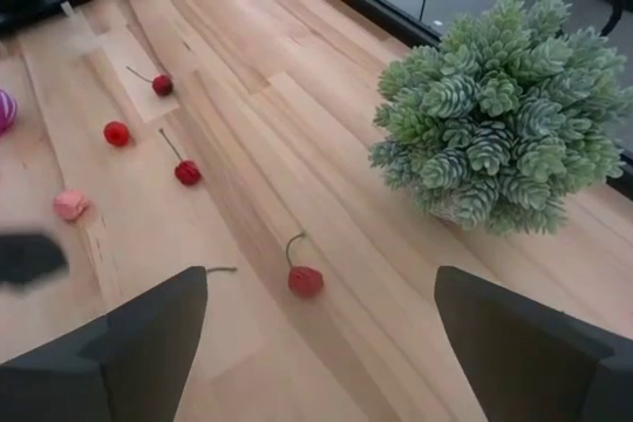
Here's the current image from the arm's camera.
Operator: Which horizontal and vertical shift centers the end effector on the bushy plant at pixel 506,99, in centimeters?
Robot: right: 9.8 centimeters / up: 4.3 centimeters
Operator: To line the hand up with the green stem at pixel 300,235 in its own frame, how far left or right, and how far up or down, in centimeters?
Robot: left: 0.4 centimeters / down: 6.8 centimeters
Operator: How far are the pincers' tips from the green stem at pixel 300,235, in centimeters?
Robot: approximately 19.7 centimeters
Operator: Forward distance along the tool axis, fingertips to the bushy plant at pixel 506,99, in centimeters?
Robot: approximately 10.3 centimeters
